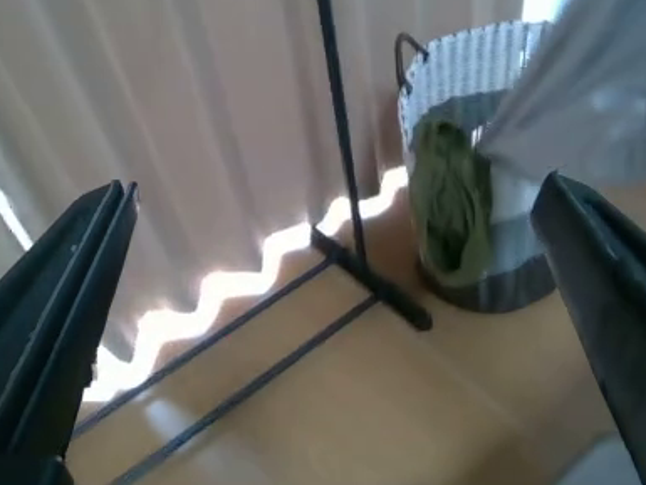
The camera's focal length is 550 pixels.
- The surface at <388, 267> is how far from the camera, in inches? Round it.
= 52
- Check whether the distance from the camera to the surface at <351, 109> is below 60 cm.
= No.
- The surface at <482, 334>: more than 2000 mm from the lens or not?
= No.
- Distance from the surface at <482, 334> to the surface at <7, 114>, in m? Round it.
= 0.97
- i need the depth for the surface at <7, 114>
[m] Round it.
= 0.86
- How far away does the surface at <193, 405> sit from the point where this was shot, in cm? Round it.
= 113
